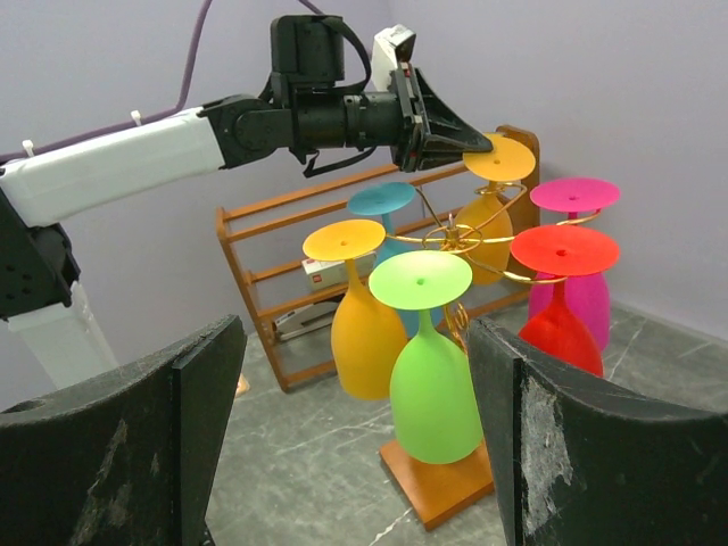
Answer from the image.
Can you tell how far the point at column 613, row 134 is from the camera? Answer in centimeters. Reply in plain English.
Along the camera's viewing axis, the point at column 613, row 134 is 67.1 cm out.
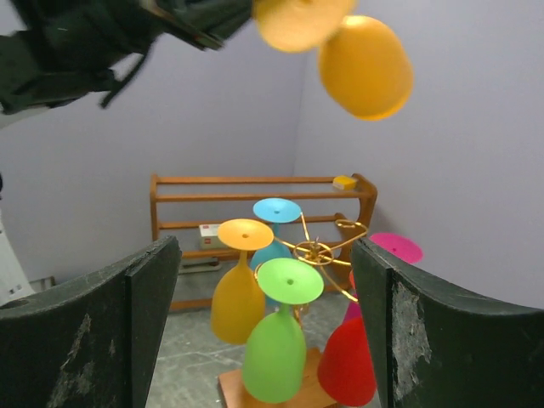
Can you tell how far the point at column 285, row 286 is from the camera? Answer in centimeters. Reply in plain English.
Along the camera's viewing axis, the point at column 285, row 286 is 36.9 cm out.
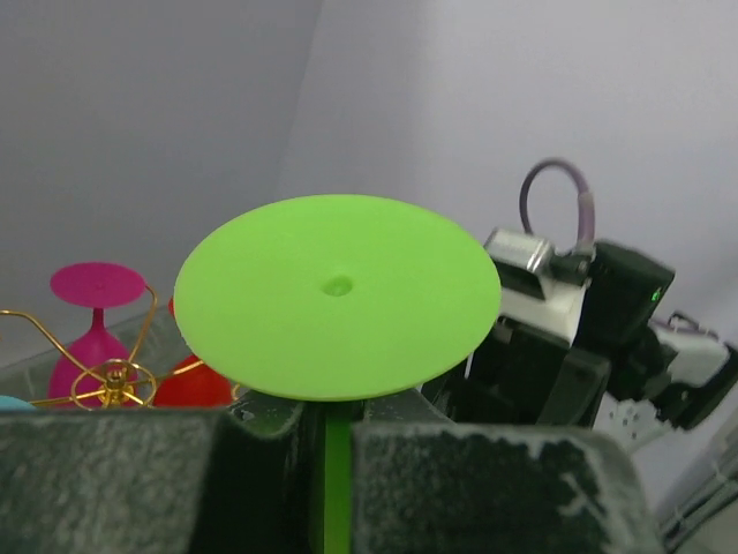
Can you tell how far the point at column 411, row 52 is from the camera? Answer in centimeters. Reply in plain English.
Along the camera's viewing axis, the point at column 411, row 52 is 82.2 cm out.
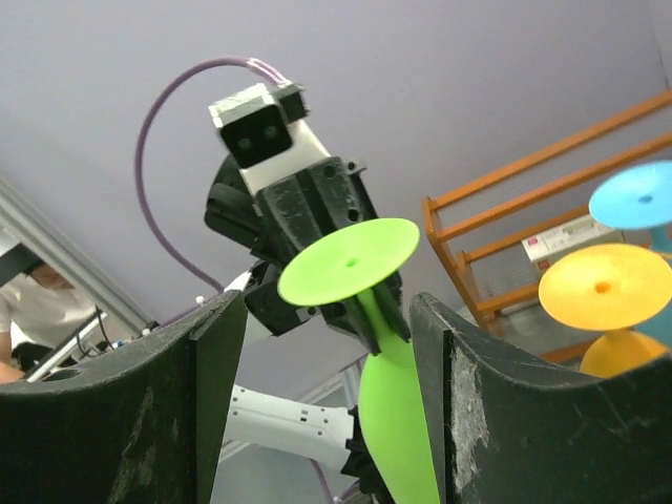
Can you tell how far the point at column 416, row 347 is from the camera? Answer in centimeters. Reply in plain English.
Along the camera's viewing axis, the point at column 416, row 347 is 14.1 cm out.
